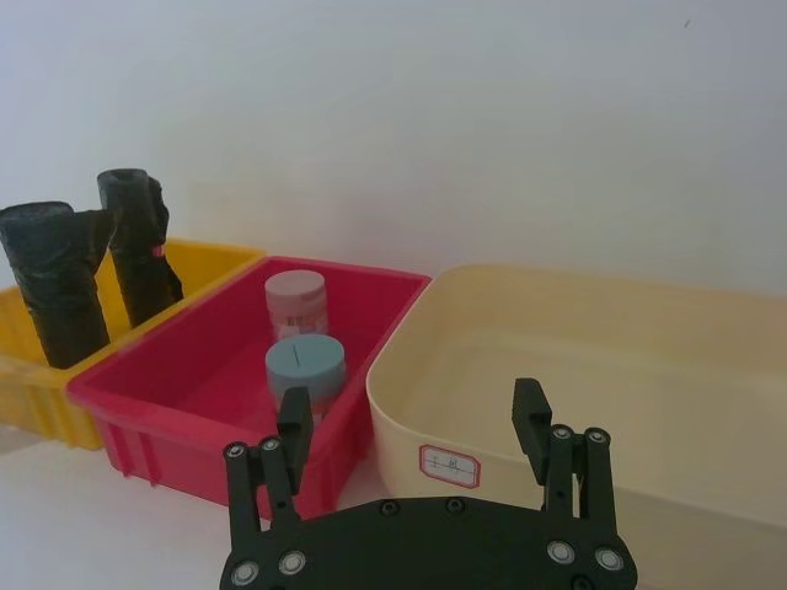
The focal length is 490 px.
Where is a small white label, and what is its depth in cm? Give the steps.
Pixel: (451, 462)
Opposite edges: (420, 458), (480, 475)
Span in pixels = √((480 - 420)² + (475 - 458)²) = 62 px
Actual span ≈ 3.2 cm
Distance from the camera = focal length × actual span / span in pixels = 490 × 3.2 / 62 = 25.3 cm
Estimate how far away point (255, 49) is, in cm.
48.9
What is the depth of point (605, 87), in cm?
40.3
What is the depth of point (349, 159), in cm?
50.6
